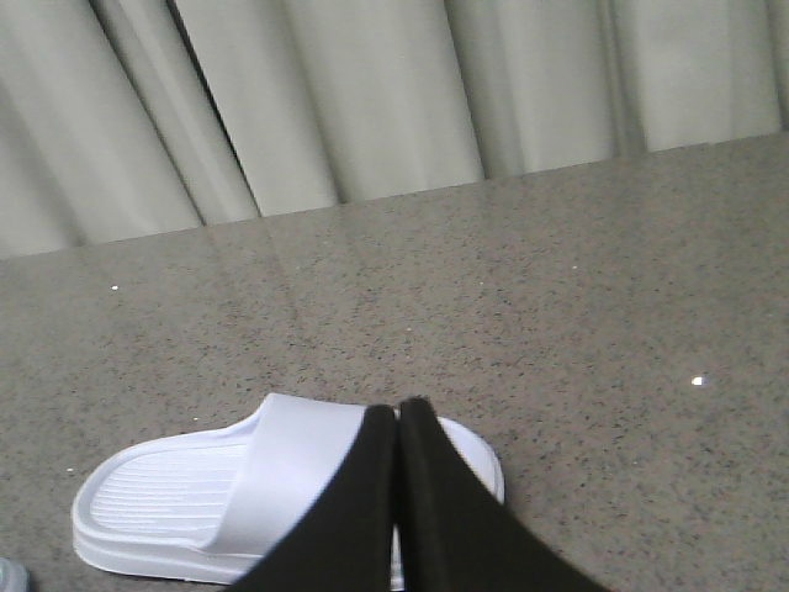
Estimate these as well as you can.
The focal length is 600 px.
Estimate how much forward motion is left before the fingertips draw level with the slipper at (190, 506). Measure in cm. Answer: 16.9
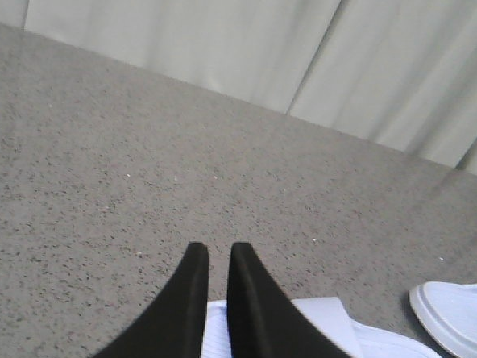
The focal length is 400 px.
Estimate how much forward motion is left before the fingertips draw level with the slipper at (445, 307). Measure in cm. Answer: 20.3
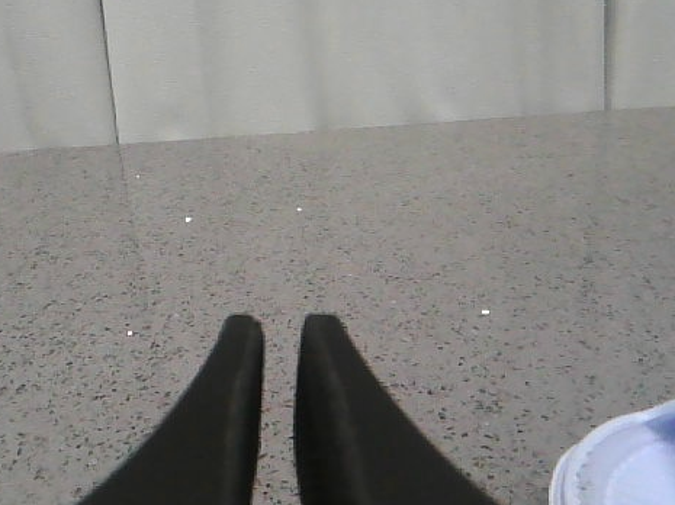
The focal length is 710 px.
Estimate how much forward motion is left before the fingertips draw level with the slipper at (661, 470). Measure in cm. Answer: 6.4
